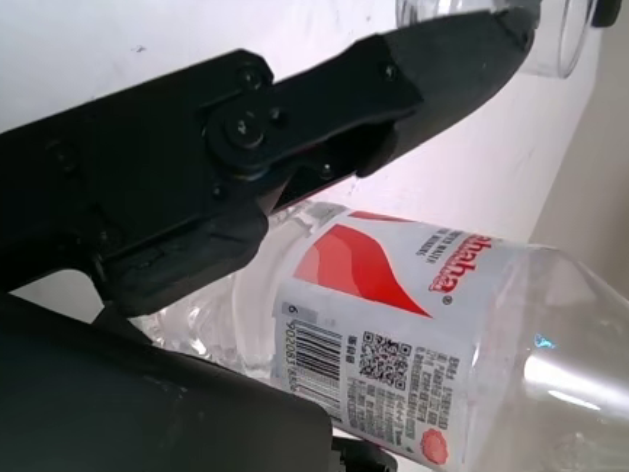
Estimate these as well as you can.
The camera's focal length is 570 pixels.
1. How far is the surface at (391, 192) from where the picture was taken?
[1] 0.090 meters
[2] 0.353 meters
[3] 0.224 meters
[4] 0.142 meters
2
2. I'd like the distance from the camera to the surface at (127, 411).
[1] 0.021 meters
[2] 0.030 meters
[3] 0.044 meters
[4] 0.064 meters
4
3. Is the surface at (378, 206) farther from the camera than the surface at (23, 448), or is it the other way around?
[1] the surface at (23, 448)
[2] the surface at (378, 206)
2
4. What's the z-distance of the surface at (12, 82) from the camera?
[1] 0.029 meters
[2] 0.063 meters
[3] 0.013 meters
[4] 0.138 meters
4
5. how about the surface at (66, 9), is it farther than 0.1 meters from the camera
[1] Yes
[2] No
1
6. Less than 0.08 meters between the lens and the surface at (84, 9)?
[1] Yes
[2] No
2
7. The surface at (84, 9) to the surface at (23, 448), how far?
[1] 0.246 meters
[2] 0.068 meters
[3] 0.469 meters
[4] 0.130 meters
4
